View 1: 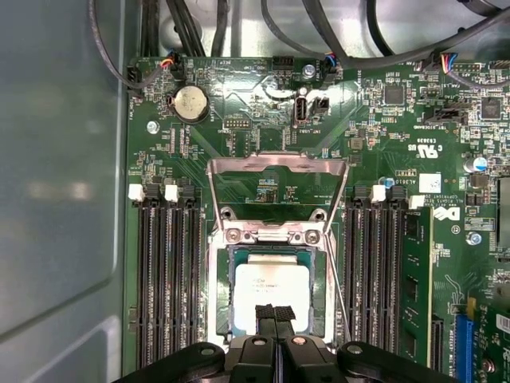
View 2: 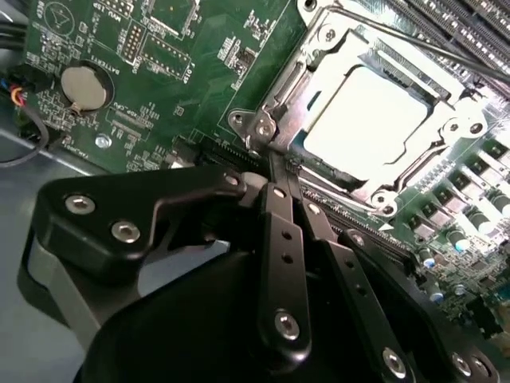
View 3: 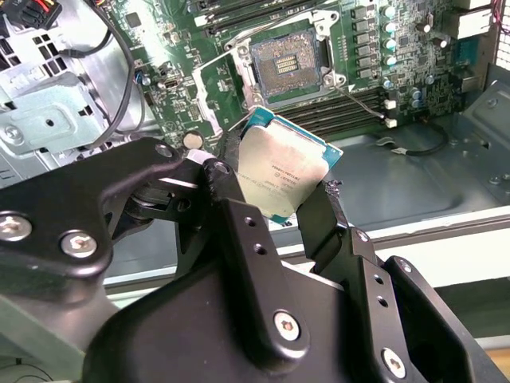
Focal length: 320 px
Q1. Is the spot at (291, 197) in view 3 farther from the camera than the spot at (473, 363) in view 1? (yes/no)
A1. No

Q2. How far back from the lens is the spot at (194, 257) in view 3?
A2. 3.9 inches

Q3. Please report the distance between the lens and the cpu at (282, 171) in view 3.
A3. 5.7 inches

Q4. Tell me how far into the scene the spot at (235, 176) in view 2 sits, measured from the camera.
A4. 4.5 inches

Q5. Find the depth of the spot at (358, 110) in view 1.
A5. 7.5 inches

